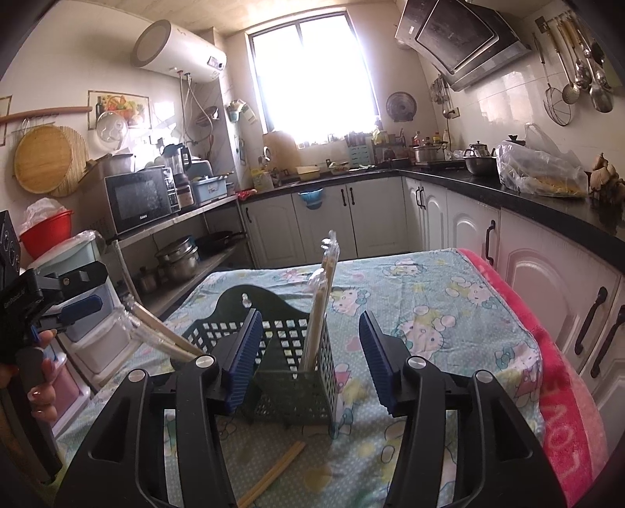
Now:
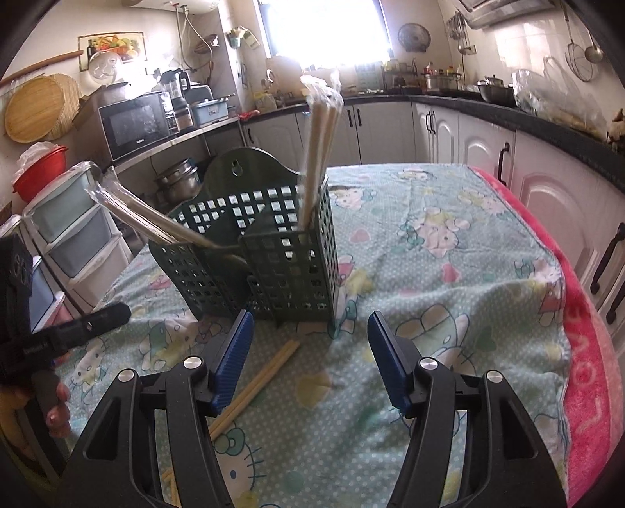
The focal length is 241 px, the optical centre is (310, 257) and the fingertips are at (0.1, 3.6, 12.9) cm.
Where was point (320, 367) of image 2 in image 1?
[323, 461]
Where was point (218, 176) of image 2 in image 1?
[227, 304]
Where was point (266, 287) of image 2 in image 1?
[277, 402]
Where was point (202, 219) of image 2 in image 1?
[215, 335]
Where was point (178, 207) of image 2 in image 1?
[191, 320]
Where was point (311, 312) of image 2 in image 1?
[314, 419]
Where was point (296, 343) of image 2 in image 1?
[303, 444]
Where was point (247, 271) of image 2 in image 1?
[260, 390]
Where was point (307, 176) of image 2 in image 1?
[312, 328]
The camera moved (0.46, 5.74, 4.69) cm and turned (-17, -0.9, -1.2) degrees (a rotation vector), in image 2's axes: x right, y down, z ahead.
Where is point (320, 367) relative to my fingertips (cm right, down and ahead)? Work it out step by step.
Same point in image 1: (323, 461)
Lens distortion: too large to triangulate
Depth ≈ 19.1 cm
Right of the camera ≈ 0.8 cm
Down from the camera ≈ 9.5 cm
From the fingertips = (right, down, depth) - fingertips = (0.8, 9.5, 19.1) - (0.1, 3.6, 12.9) = (0.7, 5.9, 6.2) cm
Between the fingers? no
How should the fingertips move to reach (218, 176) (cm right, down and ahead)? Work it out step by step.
Same point in image 1: (227, 304)
Lens distortion: too large to triangulate
Depth ≈ 22.8 cm
Right of the camera ≈ -9.7 cm
Down from the camera ≈ -8.4 cm
From the fingertips = (right, down, depth) - fingertips = (-9.7, -8.4, 22.8) - (0.1, 3.6, 12.9) = (-9.8, -12.0, 9.9) cm
Between the fingers? no
